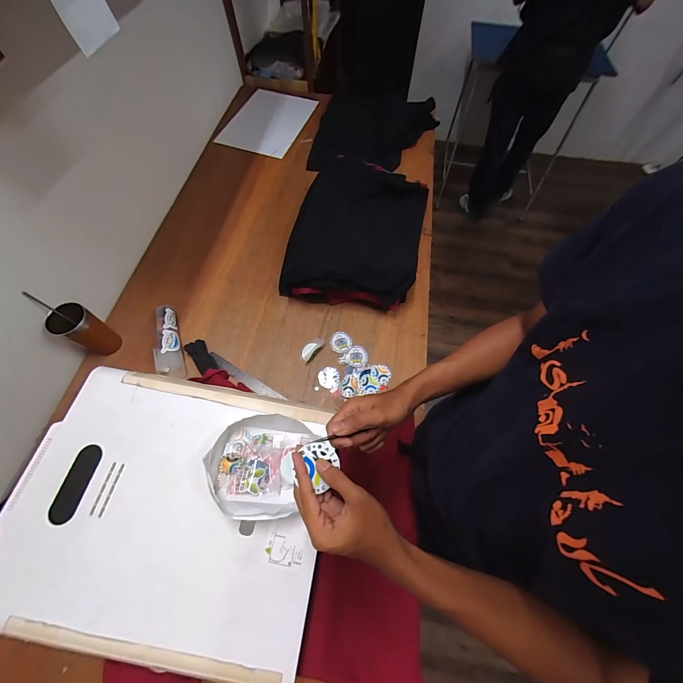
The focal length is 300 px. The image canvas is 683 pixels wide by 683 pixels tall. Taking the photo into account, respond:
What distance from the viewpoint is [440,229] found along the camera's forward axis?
2.02m

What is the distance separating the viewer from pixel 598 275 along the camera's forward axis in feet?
0.84

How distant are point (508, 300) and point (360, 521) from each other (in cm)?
180.4

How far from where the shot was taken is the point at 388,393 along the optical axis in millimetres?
422

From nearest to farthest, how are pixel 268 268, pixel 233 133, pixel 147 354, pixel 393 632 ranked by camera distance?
pixel 393 632 → pixel 147 354 → pixel 268 268 → pixel 233 133

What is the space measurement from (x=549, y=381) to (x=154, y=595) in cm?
61.6

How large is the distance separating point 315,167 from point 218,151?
1.216 feet

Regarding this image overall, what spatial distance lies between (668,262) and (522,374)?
0.535 feet

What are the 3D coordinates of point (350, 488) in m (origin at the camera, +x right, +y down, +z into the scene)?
(0.011, 0.167, 0.337)

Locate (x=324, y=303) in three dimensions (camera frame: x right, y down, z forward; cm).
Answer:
(-4.9, -11.2, 86.4)

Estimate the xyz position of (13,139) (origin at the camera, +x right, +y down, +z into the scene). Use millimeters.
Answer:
(-741, -455, 666)

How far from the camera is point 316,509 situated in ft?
1.07

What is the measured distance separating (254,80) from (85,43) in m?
1.20

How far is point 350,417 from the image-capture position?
1.287 ft

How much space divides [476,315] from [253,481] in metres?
1.62

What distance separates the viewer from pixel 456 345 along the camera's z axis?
5.545 feet

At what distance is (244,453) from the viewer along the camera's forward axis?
52.3cm

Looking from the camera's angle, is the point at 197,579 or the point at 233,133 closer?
the point at 197,579

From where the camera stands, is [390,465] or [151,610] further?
[390,465]

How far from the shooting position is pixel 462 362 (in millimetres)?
449

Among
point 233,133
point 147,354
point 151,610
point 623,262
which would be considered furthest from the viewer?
point 233,133

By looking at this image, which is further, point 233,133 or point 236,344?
point 233,133

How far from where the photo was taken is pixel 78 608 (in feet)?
1.42
